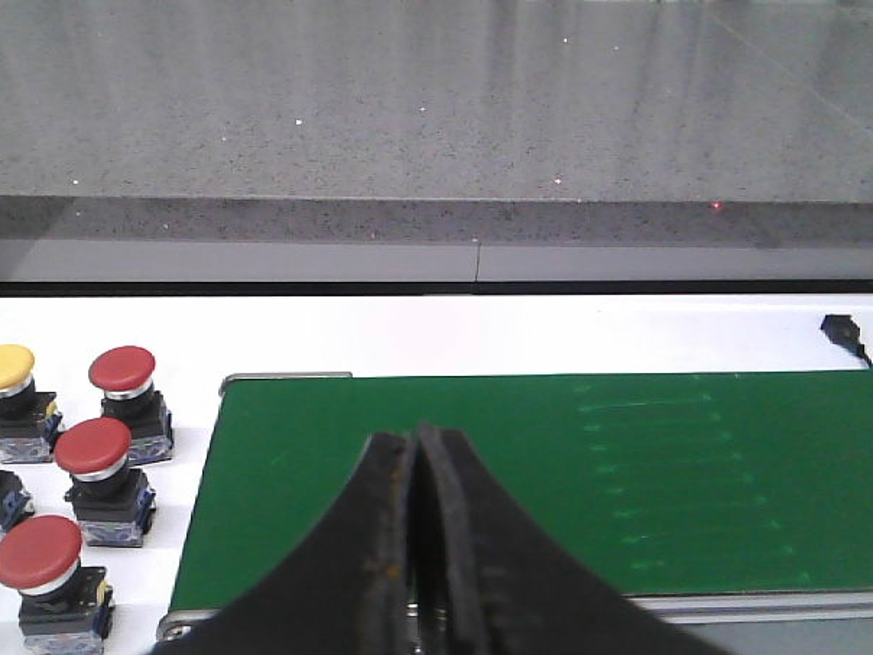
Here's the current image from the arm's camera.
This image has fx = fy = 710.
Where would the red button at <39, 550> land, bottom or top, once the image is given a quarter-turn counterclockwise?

Bottom.

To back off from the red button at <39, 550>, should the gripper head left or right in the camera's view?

Right.

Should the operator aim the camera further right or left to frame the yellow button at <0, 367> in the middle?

Left.

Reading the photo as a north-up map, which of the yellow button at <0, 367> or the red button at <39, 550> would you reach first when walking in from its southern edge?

The red button.

